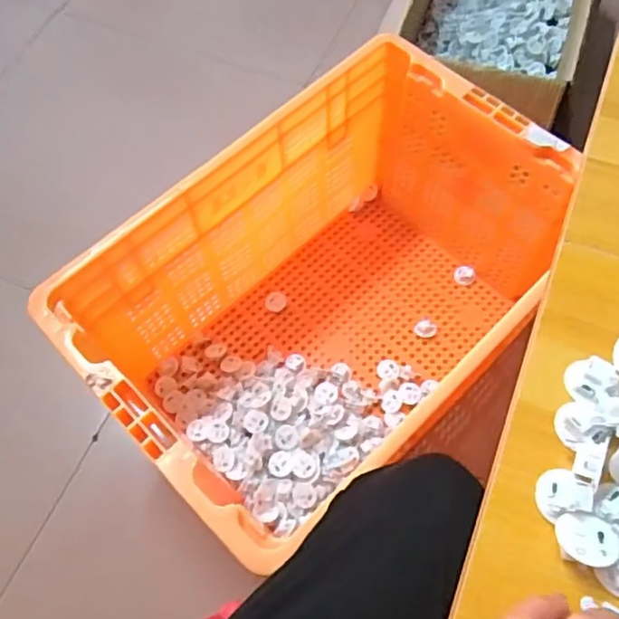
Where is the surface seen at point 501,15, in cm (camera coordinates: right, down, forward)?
(38.7, -59.2, 120.7)

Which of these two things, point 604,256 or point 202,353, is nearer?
point 604,256

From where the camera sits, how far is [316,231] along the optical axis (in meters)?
1.02

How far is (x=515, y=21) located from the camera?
1.20m

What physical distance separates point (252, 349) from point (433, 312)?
29.5cm

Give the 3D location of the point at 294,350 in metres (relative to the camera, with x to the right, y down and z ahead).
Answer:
(-0.023, 0.064, 0.934)

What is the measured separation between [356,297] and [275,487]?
1.100 feet

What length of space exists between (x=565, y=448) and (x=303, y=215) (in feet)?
2.15

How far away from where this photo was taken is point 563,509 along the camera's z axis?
0.34 metres

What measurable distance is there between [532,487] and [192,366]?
64.9 cm

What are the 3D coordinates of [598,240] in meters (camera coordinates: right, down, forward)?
(0.211, -0.051, 0.438)

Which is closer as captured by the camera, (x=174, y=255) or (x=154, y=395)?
(x=174, y=255)

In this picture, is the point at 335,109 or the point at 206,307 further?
the point at 206,307

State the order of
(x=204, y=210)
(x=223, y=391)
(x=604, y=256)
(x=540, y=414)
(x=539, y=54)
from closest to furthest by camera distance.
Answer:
(x=540, y=414)
(x=604, y=256)
(x=204, y=210)
(x=223, y=391)
(x=539, y=54)

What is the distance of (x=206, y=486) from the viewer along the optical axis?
736 mm

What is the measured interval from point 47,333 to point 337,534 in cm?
36.6

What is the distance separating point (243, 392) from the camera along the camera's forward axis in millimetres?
870

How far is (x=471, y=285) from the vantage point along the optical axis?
978mm

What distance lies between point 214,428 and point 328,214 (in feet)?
1.33

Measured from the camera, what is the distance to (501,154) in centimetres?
76.1

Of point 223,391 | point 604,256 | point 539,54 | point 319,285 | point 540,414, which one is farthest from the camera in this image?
point 539,54

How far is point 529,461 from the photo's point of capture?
36.3cm

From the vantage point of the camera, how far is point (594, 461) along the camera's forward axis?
343mm
